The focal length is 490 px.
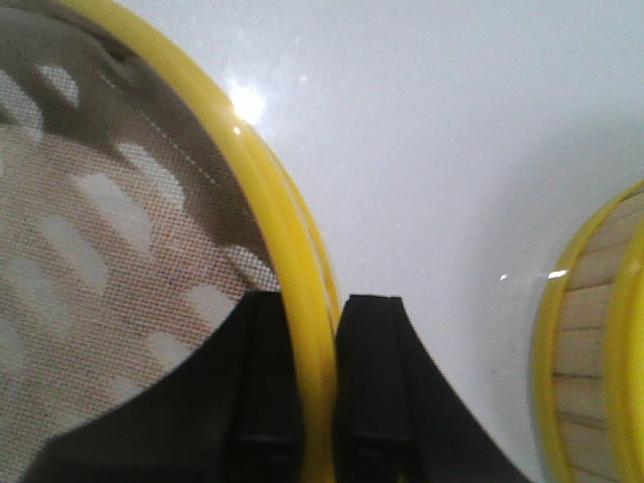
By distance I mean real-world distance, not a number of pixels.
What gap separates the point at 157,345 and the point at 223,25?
0.18m

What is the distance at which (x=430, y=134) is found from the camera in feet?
0.86

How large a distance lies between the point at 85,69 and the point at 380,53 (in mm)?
161

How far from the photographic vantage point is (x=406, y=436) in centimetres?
7.3

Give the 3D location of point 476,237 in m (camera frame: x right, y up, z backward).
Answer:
(0.077, -0.009, -0.249)

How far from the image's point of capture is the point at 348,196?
24.9cm

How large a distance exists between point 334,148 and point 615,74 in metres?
0.17

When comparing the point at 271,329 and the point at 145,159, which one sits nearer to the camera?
the point at 271,329

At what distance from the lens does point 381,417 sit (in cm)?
7.6

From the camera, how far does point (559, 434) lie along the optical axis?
205 millimetres

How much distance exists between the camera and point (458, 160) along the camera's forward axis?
259 mm

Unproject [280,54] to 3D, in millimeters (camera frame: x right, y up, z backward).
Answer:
(-23, 88, -264)

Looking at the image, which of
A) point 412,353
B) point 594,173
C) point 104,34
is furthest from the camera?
point 594,173

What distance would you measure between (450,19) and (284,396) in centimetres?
25.6

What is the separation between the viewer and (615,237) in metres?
0.20

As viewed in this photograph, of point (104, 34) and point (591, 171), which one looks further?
point (591, 171)

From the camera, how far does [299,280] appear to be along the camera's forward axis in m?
0.10

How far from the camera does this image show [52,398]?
159 mm

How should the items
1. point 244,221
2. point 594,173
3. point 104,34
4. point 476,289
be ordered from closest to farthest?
point 104,34 < point 244,221 < point 476,289 < point 594,173

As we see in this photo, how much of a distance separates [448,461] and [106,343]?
12.8 cm

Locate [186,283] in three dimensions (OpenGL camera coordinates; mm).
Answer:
(-45, -21, -162)

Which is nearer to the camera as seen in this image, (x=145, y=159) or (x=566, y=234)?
(x=145, y=159)

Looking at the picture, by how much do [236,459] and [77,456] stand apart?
2.1 cm
